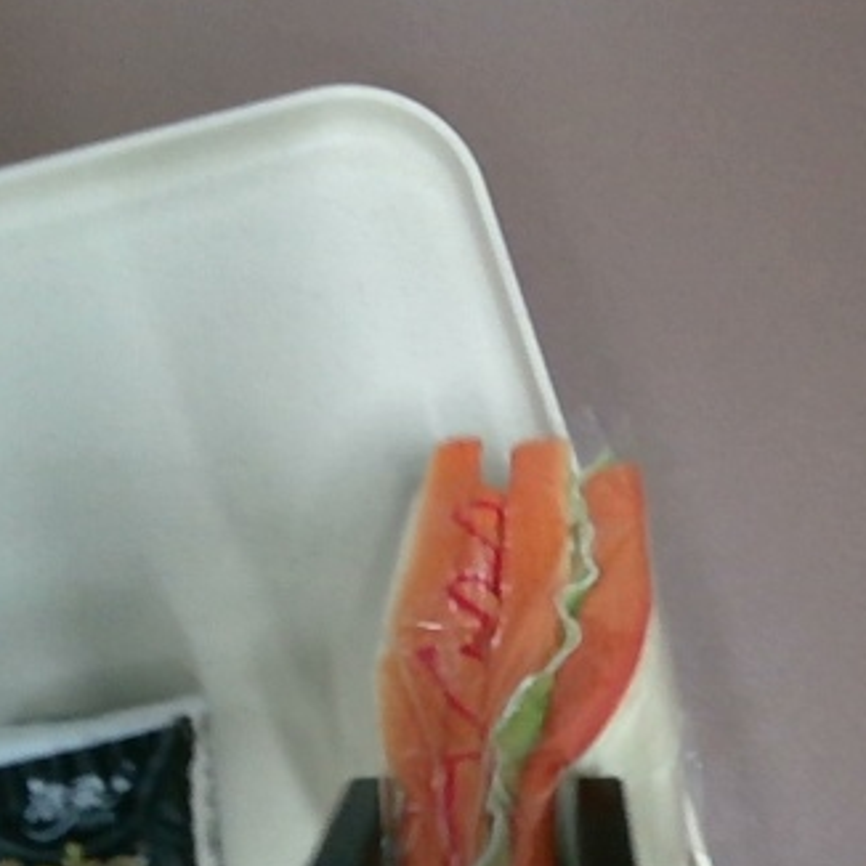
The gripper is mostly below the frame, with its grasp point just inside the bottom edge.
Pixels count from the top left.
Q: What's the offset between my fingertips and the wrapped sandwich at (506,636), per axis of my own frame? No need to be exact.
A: 1 mm right, 24 mm up and 19 mm forward
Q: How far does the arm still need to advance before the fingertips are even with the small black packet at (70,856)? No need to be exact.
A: 57 mm
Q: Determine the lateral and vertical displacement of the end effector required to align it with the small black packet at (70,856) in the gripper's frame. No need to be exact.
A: 94 mm left and 36 mm down
